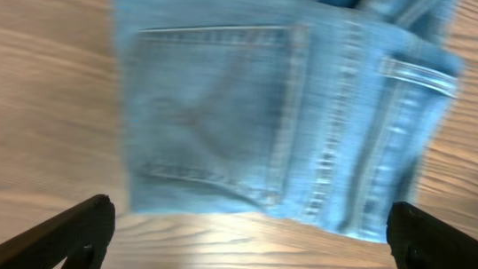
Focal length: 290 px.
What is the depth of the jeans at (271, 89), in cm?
28.1
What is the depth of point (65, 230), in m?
0.072
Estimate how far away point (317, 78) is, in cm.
27.1
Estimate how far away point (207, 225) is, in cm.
31.7
